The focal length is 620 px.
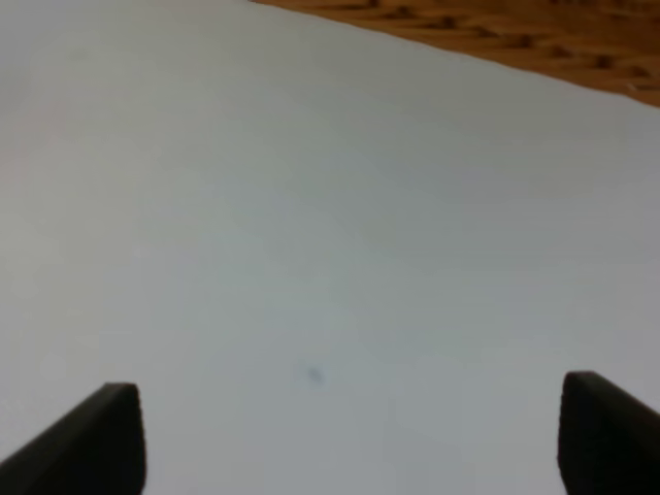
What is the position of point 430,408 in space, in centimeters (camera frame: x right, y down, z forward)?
(4.9, 7.5, 29.7)

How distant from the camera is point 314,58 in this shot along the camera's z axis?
275 mm

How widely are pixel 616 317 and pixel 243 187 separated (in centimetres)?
17.8

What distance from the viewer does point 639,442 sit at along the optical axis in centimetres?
9.0

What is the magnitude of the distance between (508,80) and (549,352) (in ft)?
0.40

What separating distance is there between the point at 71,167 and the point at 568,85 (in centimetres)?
22.8

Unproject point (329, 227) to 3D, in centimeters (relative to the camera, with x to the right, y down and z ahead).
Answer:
(0.0, -1.2, 28.8)

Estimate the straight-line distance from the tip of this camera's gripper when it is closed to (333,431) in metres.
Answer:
0.19

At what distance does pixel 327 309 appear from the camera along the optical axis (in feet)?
0.97

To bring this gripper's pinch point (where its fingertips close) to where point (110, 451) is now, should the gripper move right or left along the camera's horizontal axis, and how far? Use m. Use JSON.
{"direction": "left", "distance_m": 0.041}

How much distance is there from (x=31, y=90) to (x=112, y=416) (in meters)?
0.24

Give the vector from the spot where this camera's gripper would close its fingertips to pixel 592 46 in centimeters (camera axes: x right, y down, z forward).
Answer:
(9.0, -10.4, 10.5)

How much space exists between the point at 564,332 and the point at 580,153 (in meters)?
0.08

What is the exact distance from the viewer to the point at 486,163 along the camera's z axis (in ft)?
0.90

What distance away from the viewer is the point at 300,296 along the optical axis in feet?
0.97

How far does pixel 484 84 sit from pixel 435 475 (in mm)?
184

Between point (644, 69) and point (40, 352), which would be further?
point (40, 352)

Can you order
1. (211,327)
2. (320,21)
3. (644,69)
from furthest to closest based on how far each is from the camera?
(211,327) → (320,21) → (644,69)

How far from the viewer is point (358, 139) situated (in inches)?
11.00

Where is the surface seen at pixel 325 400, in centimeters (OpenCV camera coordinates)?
(-0.2, 7.2, 30.3)

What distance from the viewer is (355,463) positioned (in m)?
0.31

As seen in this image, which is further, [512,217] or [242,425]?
[242,425]

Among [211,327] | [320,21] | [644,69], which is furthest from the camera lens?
[211,327]

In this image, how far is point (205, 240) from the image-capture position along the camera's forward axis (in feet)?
0.97

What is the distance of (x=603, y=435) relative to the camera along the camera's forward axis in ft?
0.33

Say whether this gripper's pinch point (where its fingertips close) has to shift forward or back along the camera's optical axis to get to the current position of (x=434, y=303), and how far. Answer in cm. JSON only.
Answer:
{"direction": "forward", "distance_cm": 16.9}
